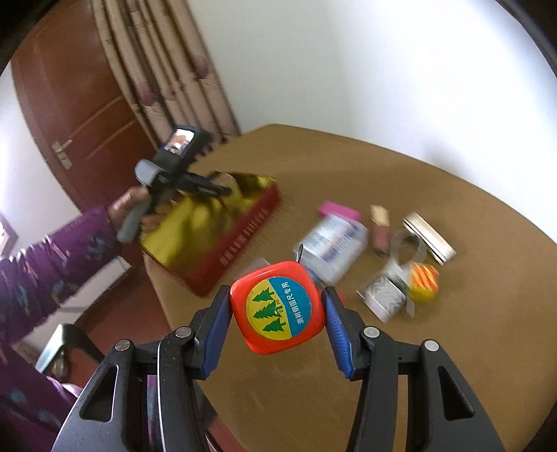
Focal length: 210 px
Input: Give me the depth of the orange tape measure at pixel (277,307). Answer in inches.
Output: 3.7 in
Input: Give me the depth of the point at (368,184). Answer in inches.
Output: 14.4 in
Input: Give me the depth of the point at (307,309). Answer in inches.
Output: 3.7 in
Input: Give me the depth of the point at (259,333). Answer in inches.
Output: 3.7 in
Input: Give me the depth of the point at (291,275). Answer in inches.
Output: 3.8 in
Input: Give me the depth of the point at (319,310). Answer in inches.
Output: 3.8 in
